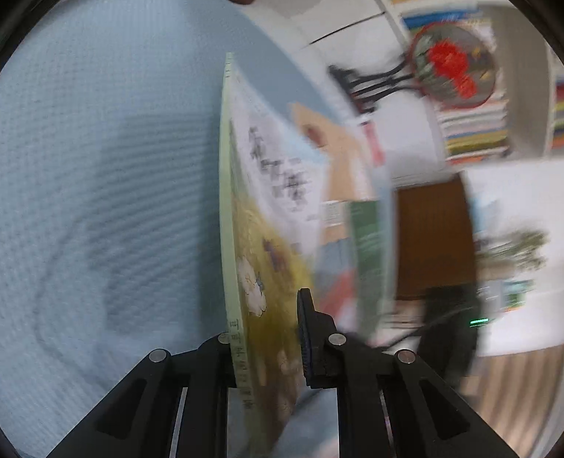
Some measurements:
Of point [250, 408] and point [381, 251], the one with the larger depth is point [381, 251].
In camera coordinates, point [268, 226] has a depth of sixteen centimetres.
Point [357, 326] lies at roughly twenty-eight centimetres from the camera.
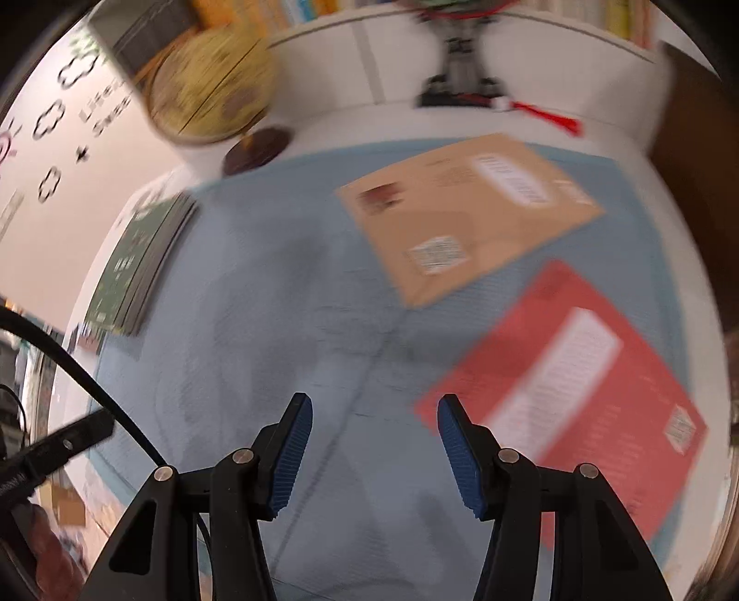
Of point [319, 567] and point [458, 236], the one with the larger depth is point [458, 236].
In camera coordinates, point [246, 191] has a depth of thirty-four centimetres.
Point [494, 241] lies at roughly twenty-two centimetres from the camera.
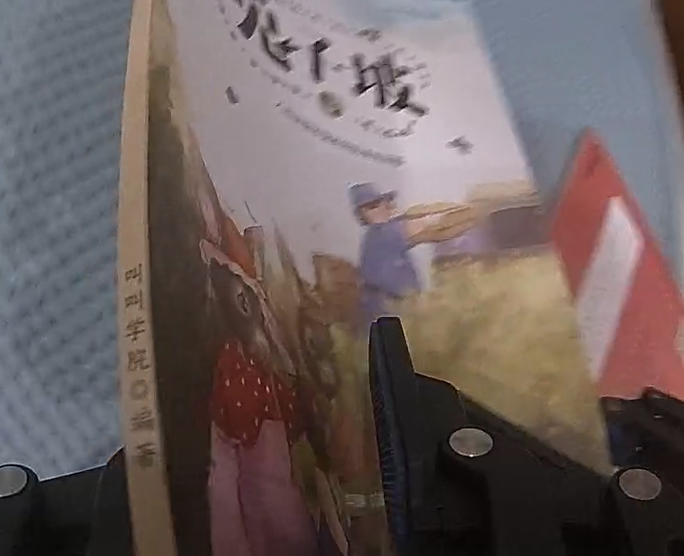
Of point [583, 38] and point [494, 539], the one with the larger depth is point [583, 38].
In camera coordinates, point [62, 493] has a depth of eight centimetres.
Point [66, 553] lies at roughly seven centimetres from the camera.
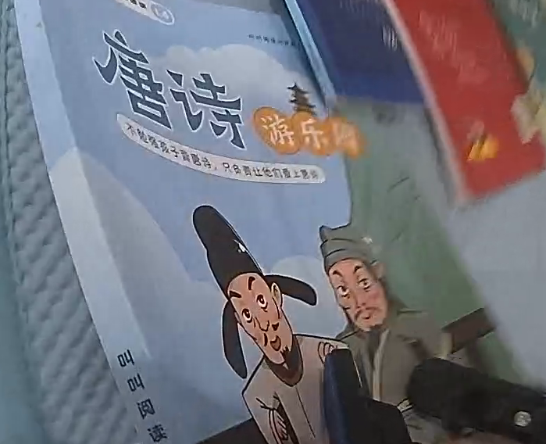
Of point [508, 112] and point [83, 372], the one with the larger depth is point [508, 112].
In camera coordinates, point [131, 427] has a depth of fourteen centimetres.
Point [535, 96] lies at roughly thirty-eight centimetres from the camera.
